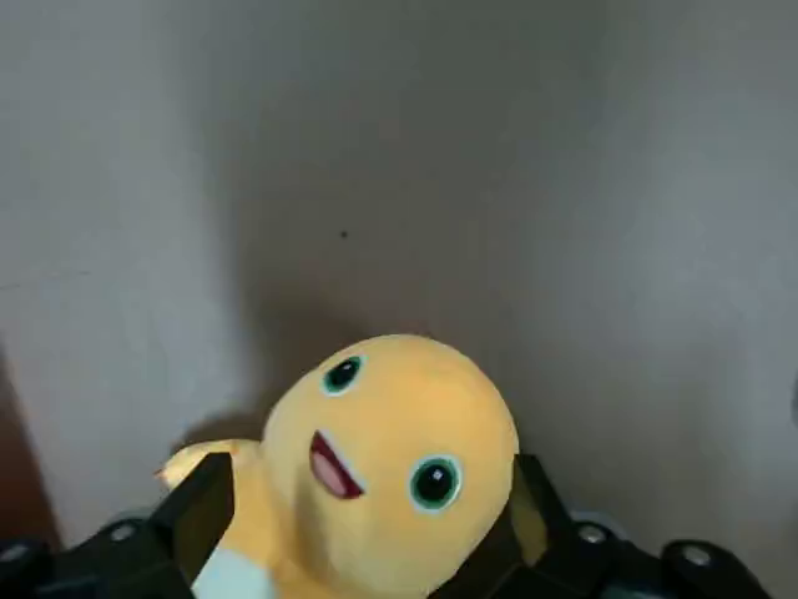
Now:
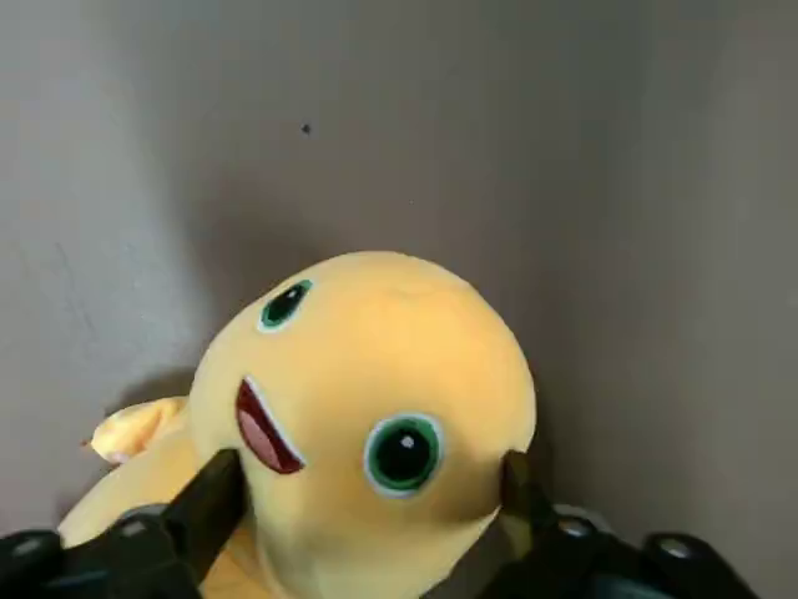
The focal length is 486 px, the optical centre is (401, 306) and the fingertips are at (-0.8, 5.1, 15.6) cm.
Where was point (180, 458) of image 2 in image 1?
[250, 487]
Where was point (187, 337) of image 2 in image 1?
[243, 387]
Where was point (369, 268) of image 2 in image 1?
[407, 350]
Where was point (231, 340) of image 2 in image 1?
[299, 399]
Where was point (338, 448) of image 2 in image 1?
[389, 480]
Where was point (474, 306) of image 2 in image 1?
[479, 380]
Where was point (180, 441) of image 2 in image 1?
[249, 474]
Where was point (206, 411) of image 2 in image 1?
[282, 453]
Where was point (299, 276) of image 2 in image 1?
[348, 351]
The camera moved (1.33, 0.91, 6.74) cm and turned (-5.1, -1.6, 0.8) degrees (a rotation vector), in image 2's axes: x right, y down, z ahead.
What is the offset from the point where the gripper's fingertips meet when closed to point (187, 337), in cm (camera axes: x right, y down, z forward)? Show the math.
Same point in image 1: (243, 387)
Lens distortion: small
Corrected for the turn = (243, 387) rotated by (5.1, 1.6, -0.8) degrees = (260, 345)
Parallax in x = 260 - 187 = 73 px
Pixels from centre = 260 - 401 = -141 px
Depth = (focal length * move right - pixels from centre * move ahead) / parallax = (486 * 1.33 - (-141) * 6.74) / 73 = (646.38 - (-950.34)) / 73 = 1596.72 / 73 = 21.9 cm
Right of the camera = (x - centre x) * depth / focal length = (187 - 401) * 21.9 / 486 = -9.6 cm
Down from the camera = (y - centre y) * depth / focal length = (337 - 306) * 21.9 / 486 = 1.4 cm
From the fingertips = (right, down, depth) - fingertips = (-9.6, 1.4, 21.9) - (-0.8, 5.1, 15.6) = (-8.8, -3.7, 6.3) cm
Would closing now pinch that exact spot? no
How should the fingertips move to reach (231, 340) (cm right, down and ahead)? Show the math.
Same point in image 1: (299, 399)
Lens distortion: small
Corrected for the turn = (299, 399) rotated by (5.1, 1.6, -0.8) degrees = (315, 356)
Parallax in x = 315 - 231 = 84 px
Pixels from centre = 315 - 401 = -86 px
Depth = (focal length * move right - pixels from centre * move ahead) / parallax = (486 * 1.33 - (-86) * 6.74) / 84 = (646.38 - (-579.64)) / 84 = 1226.02 / 84 = 14.6 cm
Right of the camera = (x - centre x) * depth / focal length = (231 - 401) * 14.6 / 486 = -5.1 cm
Down from the camera = (y - centre y) * depth / focal length = (340 - 306) * 14.6 / 486 = 1.0 cm
From the fingertips = (right, down, depth) - fingertips = (-5.1, 1.0, 14.6) - (-0.8, 5.1, 15.6) = (-4.3, -4.1, -1.0) cm
Would closing now pinch that exact spot? no
